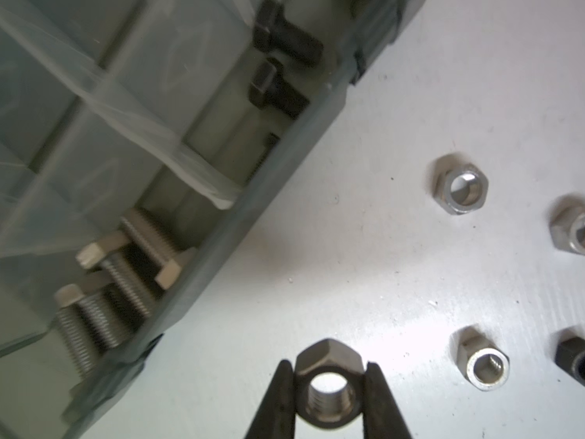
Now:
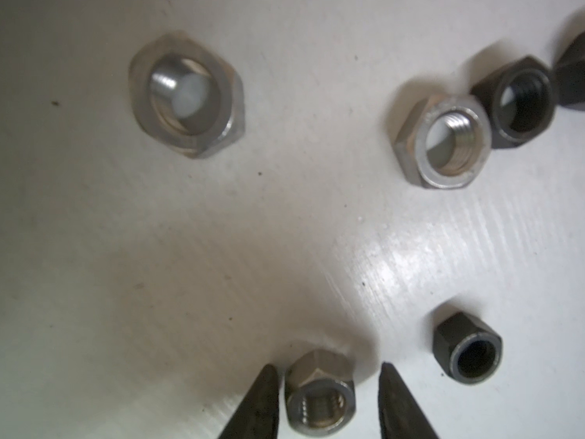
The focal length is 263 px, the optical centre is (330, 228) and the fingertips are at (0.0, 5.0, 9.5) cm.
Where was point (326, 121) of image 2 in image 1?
[514, 207]
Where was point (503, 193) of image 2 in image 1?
out of view
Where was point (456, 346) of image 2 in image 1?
[577, 354]
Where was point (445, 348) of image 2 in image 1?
[569, 354]
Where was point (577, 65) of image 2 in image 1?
out of view
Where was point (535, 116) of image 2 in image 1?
out of view
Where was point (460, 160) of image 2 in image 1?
out of view
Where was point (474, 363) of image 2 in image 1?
out of view
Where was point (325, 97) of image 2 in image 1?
[517, 196]
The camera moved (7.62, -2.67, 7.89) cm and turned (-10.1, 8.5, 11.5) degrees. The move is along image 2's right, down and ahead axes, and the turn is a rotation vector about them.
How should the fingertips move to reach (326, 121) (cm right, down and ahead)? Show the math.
In image 1: (514, 207)
Lens distortion: small
Without the rotation = (514, 207) rotated by (10.1, -8.5, -11.5) degrees = (455, 132)
Disparity in x = 455 - 326 = 129 px
Pixels from centre = 455 - 330 = 125 px
Depth = (focal length · move right - pixels from centre · move ahead) / disparity = (263 · 7.62 - 125 · 7.89) / 129 = (2004.06 - 986.25) / 129 = 1017.81 / 129 = 7.9 cm
Right of the camera ≈ -0.1 cm
Down from the camera ≈ -3.0 cm
From the fingertips = (right, down, depth) - fingertips = (-0.1, -3.0, 7.9) - (0.0, 5.0, 9.5) = (-0.1, -8.0, -1.6) cm
Between the fingers? no
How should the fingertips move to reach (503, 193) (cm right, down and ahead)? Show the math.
In image 1: out of view, so can't triangulate
Depth by eye ≈ 8.9 cm
Right of the camera = (x - centre x) · depth / focal length = (503 - 330) · 8.9 / 263 = 5.9 cm
Down from the camera = (y - centre y) · depth / focal length = (193 - 228) · 8.9 / 263 = -1.2 cm
From the fingertips = (right, down, depth) - fingertips = (5.9, -1.2, 8.9) - (0.0, 5.0, 9.5) = (5.9, -6.2, -0.6) cm
Between the fingers? no
